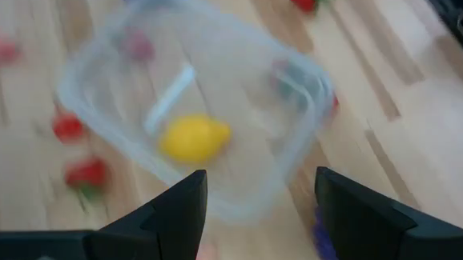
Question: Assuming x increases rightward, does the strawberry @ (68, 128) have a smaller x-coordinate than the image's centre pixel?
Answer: yes

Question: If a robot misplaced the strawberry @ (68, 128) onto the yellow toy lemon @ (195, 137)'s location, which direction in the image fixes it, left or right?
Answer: left

